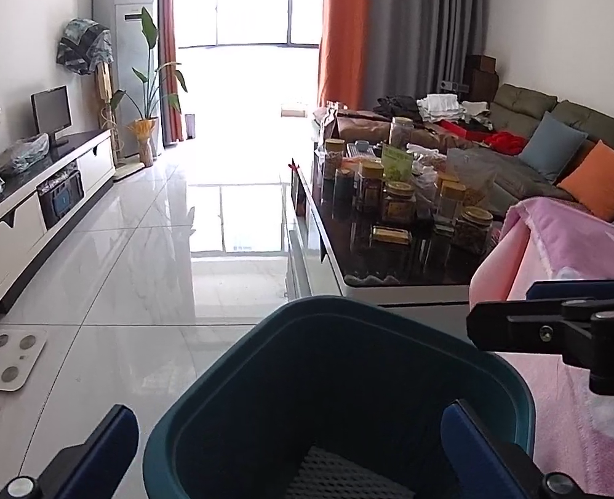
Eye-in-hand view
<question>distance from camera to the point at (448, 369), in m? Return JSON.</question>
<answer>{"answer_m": 0.239}</answer>
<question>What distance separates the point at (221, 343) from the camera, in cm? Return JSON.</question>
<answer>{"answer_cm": 119.8}</answer>
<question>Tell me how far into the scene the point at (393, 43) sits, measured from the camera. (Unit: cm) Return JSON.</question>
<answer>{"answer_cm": 325.2}</answer>
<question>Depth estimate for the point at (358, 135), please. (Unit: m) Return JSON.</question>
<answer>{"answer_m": 2.227}</answer>
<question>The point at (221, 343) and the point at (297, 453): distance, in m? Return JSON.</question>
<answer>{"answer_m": 0.937}</answer>
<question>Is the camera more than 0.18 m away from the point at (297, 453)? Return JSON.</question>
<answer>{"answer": true}</answer>
